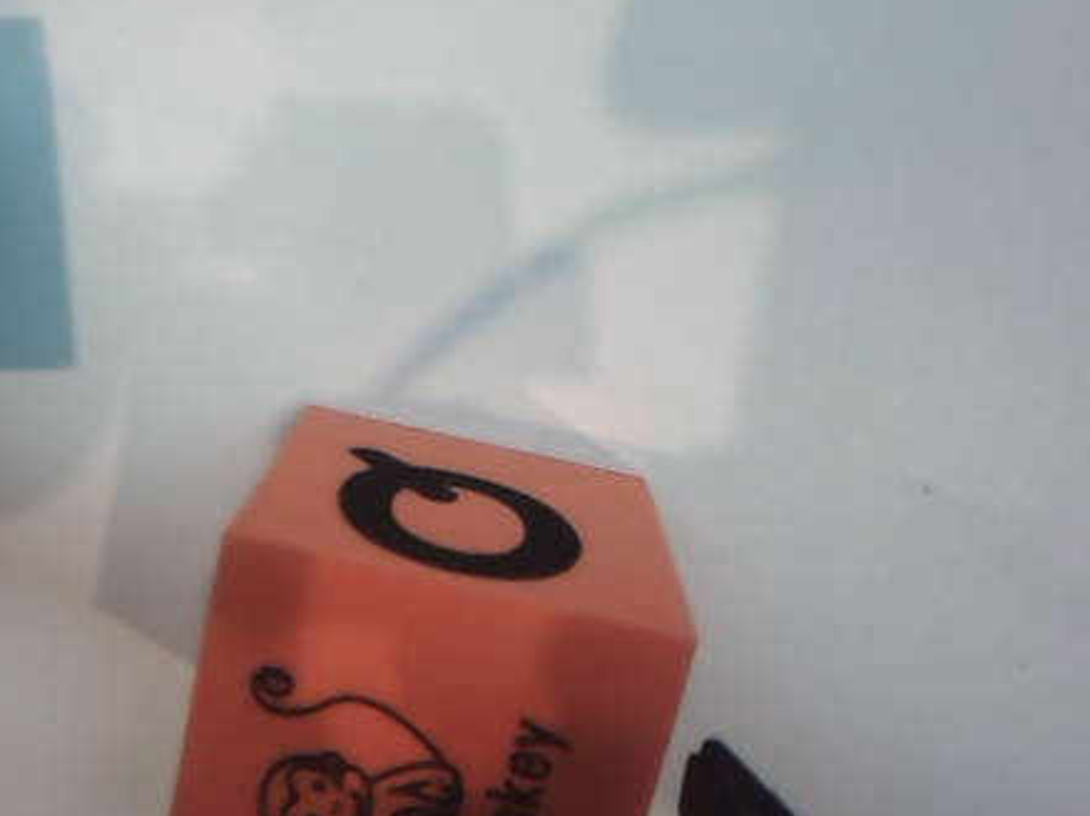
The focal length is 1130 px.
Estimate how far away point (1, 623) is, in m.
0.18
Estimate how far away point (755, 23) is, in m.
0.15
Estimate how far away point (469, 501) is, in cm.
14.1
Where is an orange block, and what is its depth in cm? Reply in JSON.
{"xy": [426, 707], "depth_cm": 11.9}
